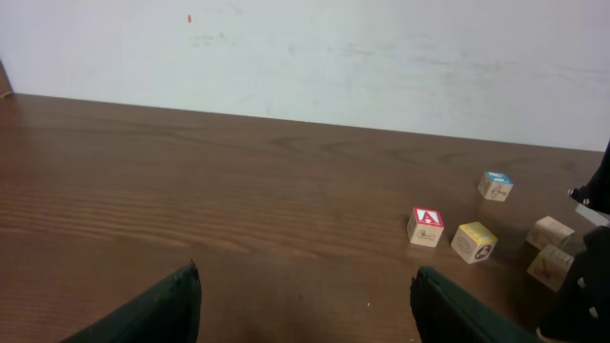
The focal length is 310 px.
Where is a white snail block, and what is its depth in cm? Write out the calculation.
Location: (494, 185)
Edges: (490, 199), (500, 173)
Size in pixels = √((500 − 490)² + (199 − 173)²) = 28 px
Actual size ≈ 3.9 cm
Depth = focal length × actual size / size in pixels = 310 × 3.9 / 28 = 43.2 cm
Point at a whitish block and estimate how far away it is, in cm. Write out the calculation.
Location: (473, 243)
Edges: (459, 230), (488, 255)
Size in pixels = √((488 − 459)² + (255 − 230)²) = 38 px
Actual size ≈ 4.0 cm
Depth = focal length × actual size / size in pixels = 310 × 4.0 / 38 = 32.6 cm
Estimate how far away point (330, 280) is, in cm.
29.8
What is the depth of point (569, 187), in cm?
49.9
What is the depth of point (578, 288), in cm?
22.6
